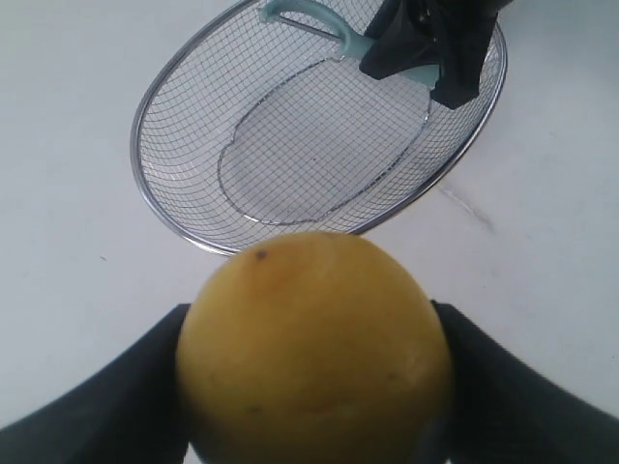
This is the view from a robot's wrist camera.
Can you tell how far the lemon at <314, 348> is from the camera? (Unit: centimeters) Answer in JSON.

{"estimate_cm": 8.4}

Tell me the distance from the viewpoint to the surface at <334, 247>. (Unit: centimeters) Answer in JSON.

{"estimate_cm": 10.0}

Depth to the surface at <559, 31>, please. (Unit: centimeters) Answer in JSON.

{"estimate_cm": 45.6}

Find the depth of the surface at <178, 421>. (Unit: centimeters) Answer in JSON.

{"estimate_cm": 9.5}

The surface at <476, 112> and the surface at <56, 43>: which is further from the camera? Answer in JSON.

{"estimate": "surface at <56, 43>"}

Is the surface at <237, 45> less than 70cm from the camera? Answer in JSON.

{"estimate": true}

what depth is the surface at <309, 123> at
(Unit: centimeters) Answer in JSON.

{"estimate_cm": 40.5}

